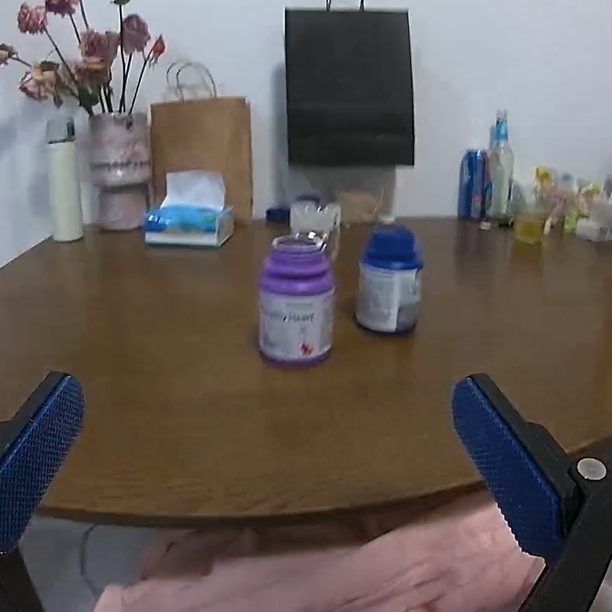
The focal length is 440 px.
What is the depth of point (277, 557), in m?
0.240
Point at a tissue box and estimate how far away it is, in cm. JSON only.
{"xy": [200, 227], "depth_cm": 71.4}
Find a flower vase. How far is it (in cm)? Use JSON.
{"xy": [118, 143], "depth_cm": 80.5}
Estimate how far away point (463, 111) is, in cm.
93.7
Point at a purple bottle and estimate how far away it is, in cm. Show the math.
Position in the image: (295, 285)
Edge pixels: (260, 299), (333, 299)
Span in pixels = 333 - 260 = 73 px
Real span ~ 5.9 cm
Depth = focal length * real span / span in pixels = 440 * 5.9 / 73 = 35.6 cm
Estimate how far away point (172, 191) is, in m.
0.787
